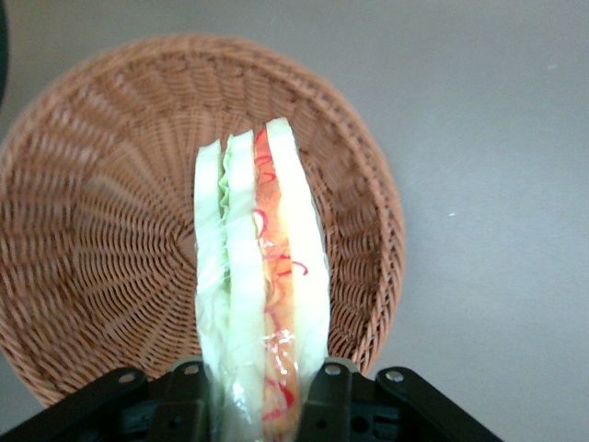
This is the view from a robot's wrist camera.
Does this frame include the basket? yes
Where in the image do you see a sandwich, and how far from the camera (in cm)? (262, 285), 12 cm
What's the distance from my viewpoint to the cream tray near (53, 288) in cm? cream tray not visible
